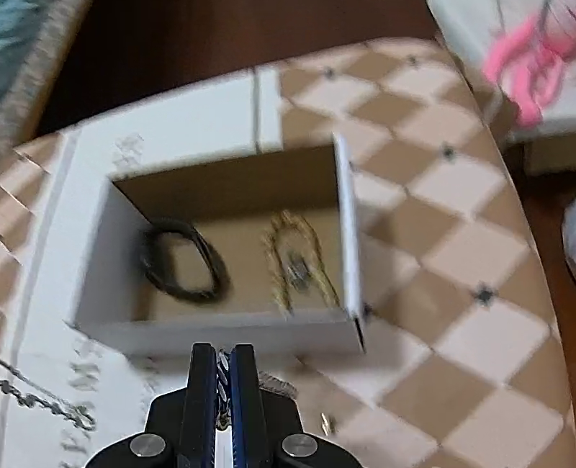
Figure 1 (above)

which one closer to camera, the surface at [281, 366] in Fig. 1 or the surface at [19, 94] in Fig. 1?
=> the surface at [281, 366] in Fig. 1
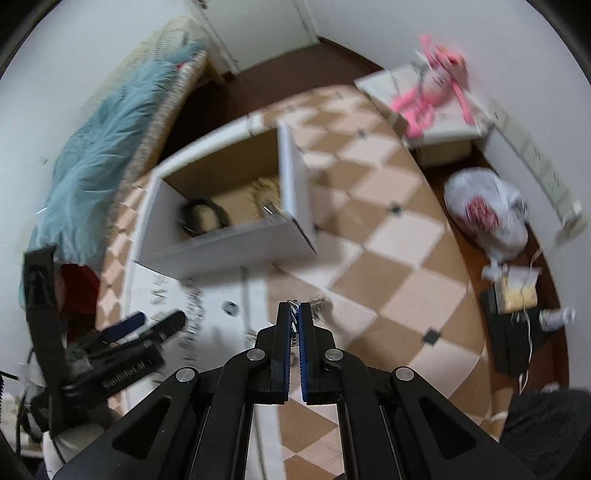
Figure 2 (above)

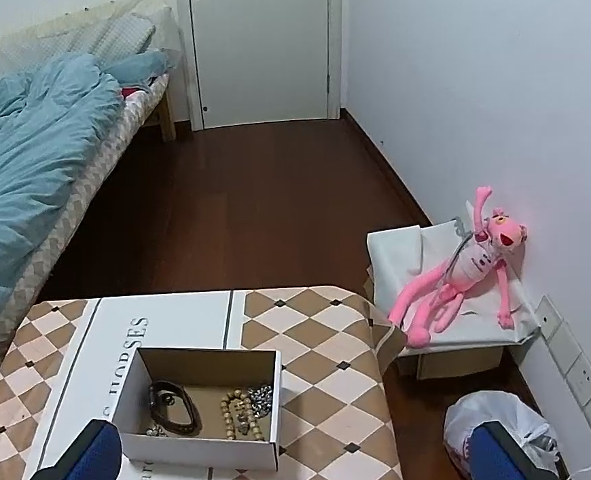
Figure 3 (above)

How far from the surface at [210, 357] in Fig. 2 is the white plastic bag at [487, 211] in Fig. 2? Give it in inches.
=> 24.3 inches
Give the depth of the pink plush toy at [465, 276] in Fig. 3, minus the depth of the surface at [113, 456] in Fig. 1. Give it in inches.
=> 35.4 inches
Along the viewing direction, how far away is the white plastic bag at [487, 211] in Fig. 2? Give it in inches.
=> 15.4 inches
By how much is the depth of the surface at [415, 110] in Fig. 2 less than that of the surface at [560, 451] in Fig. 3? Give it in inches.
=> 7.1 inches
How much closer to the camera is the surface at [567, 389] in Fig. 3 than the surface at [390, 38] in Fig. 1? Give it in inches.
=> 15.5 inches
